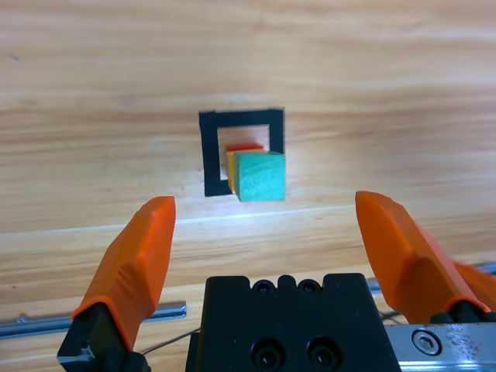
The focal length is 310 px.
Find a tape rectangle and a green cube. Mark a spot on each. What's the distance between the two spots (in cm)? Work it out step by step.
Tape rectangle: at (212, 154), depth ≈ 37.1 cm
Green cube: at (260, 176), depth ≈ 26.2 cm
Offset across the image ≈ 6.1 cm
Depth offset = 37.1 − 26.2 = 10.9 cm
Total distance = √(offset across the image² + depth offset²) = √(6.1² + 10.9²) = 12.5 cm
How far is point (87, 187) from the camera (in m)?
0.358
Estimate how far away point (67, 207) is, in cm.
35.9
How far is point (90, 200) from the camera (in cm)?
36.1
